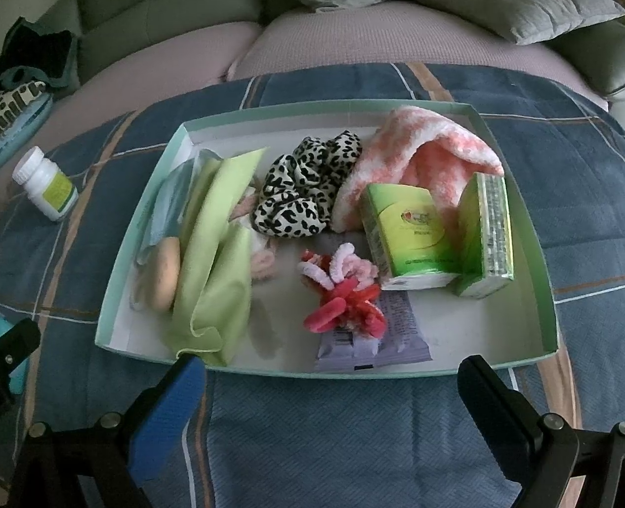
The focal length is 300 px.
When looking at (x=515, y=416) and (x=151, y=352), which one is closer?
(x=515, y=416)

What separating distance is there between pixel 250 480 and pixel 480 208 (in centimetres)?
19.8

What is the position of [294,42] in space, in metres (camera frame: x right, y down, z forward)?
(-0.037, -0.385, 0.457)

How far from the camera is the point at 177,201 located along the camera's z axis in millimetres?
218

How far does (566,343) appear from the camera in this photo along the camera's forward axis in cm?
14.0

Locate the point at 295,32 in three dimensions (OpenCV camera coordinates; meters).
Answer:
(-0.040, -0.442, 0.489)

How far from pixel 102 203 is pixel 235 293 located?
23.8 cm

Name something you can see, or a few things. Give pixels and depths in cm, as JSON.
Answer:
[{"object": "shallow tray", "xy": [493, 326], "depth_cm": 16.0}]

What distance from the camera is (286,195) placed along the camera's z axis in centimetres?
19.4

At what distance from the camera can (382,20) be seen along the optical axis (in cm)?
47.0

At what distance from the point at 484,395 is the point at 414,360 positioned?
7.2 centimetres

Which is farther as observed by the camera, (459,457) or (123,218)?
(123,218)

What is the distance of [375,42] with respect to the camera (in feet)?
1.36

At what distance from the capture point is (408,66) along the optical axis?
0.35 metres

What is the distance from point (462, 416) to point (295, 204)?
0.532ft

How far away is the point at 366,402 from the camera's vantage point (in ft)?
0.50

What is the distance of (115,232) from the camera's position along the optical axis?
25.3cm

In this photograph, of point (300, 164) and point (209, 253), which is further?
point (300, 164)
